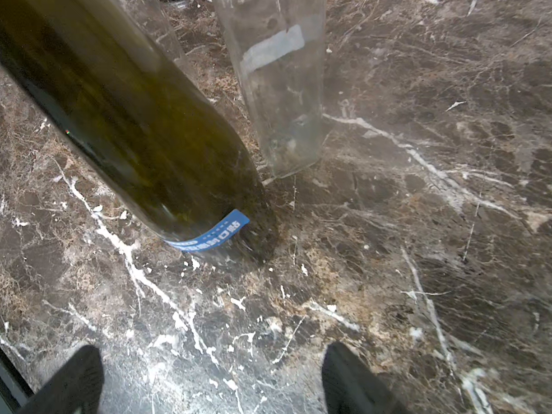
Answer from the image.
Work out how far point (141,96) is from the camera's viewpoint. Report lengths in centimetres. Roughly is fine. 9 centimetres
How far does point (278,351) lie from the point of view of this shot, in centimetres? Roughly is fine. 27 centimetres
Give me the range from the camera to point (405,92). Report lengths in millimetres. 333 millimetres
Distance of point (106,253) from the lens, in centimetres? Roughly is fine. 31 centimetres
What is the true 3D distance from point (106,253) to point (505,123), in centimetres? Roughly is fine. 41 centimetres
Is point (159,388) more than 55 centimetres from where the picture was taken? no
